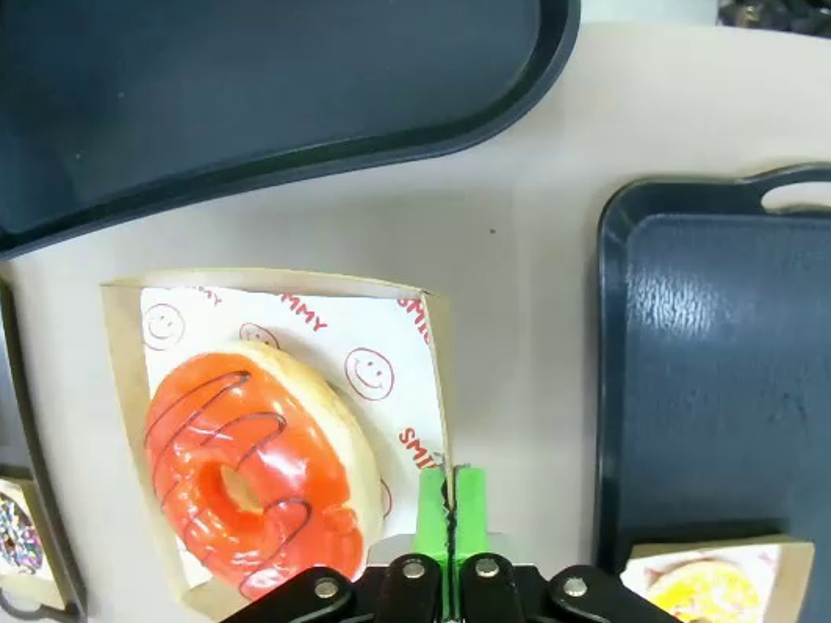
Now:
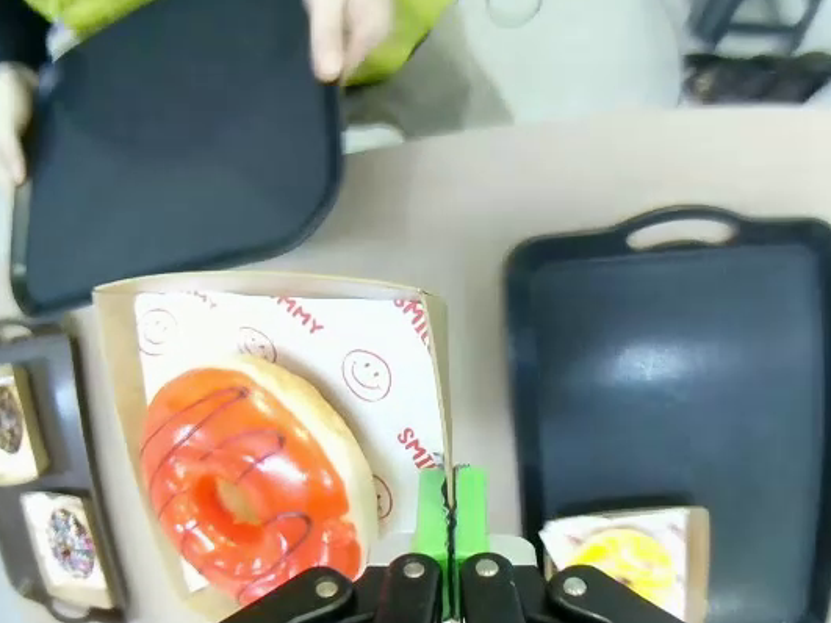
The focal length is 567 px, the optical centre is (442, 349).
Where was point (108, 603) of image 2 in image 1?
[60, 601]
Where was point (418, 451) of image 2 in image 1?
moved
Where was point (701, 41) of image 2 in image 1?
out of view
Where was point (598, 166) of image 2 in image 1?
[723, 91]
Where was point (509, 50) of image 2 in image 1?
out of view
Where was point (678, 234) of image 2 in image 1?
[810, 197]
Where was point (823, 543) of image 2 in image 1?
out of view
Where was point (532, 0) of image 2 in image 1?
out of view
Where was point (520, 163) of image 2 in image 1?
[620, 72]
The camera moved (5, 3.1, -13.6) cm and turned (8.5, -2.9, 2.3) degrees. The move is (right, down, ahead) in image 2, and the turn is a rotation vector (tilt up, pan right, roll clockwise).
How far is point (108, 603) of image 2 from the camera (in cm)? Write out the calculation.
Same point in image 1: (60, 601)
Lens distortion: too large to triangulate
Depth by eye ≈ 56.1 cm
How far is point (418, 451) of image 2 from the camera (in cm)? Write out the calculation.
Same point in image 1: it moved, so can't triangulate
Depth by eye ≈ 15.4 cm
